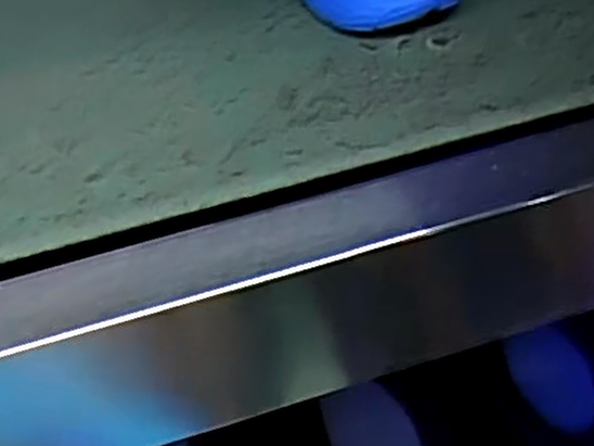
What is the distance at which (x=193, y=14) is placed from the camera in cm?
52.5

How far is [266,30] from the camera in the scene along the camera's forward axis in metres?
0.508

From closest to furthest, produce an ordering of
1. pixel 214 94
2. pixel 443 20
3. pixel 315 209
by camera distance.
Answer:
pixel 315 209 < pixel 214 94 < pixel 443 20

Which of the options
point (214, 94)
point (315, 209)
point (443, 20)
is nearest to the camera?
point (315, 209)

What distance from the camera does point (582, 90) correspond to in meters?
0.458

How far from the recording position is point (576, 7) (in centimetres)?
51.7

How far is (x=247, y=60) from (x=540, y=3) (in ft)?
0.570

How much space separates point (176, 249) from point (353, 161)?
10.4cm

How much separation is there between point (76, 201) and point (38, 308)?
0.236 ft

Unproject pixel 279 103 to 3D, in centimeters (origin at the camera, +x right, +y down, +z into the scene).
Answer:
(-1.1, -6.2, 45.1)

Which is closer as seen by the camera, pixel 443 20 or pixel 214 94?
pixel 214 94

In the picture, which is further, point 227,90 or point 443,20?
point 443,20

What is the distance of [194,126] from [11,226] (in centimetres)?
10.9

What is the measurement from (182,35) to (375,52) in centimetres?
11.3

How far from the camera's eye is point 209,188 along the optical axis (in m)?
0.400

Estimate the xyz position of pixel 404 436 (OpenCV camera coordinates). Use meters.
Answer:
(0.098, 0.200, 0.787)

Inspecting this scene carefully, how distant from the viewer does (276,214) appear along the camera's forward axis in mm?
380

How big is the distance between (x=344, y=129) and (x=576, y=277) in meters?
0.388

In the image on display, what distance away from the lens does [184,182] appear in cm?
40.1

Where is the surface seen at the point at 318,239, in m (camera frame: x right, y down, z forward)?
(0.008, 0.007, 0.367)

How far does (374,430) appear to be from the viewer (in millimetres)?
784

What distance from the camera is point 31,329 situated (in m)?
0.330

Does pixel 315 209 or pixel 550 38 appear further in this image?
pixel 550 38
